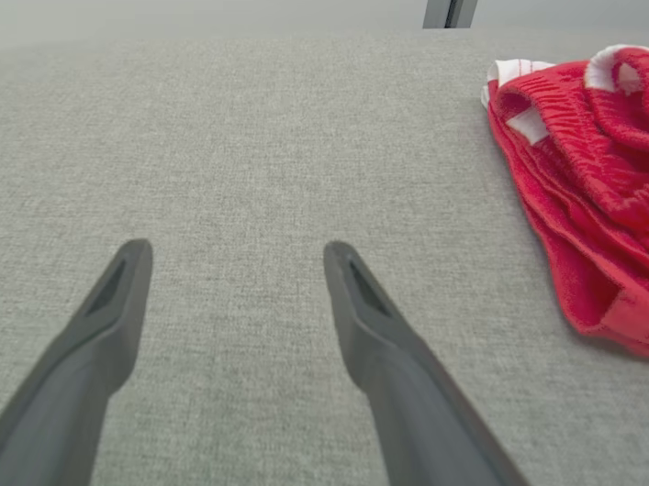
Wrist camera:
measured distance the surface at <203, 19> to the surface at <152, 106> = 42.6 cm
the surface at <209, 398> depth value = 13.3 cm
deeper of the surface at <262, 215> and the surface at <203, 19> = the surface at <203, 19>
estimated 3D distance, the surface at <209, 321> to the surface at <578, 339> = 11.8 cm
